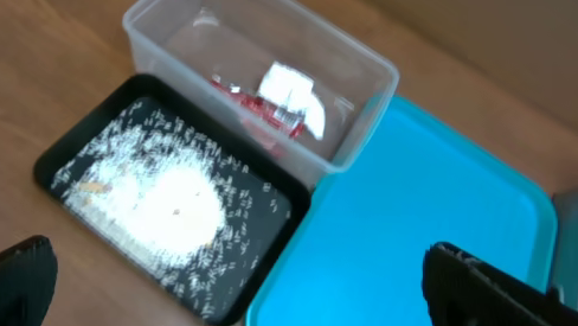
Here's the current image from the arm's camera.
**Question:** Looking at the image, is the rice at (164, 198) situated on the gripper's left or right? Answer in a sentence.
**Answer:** Pretty sure it's left.

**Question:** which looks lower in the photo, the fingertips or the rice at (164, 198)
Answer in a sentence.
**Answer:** The fingertips are lower in the photo.

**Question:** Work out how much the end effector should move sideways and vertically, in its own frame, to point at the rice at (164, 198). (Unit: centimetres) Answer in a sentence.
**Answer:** Move the gripper 9 cm left and 21 cm down.

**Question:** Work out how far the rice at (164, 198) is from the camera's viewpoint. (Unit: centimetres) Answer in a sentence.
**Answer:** I'd say 46 cm.

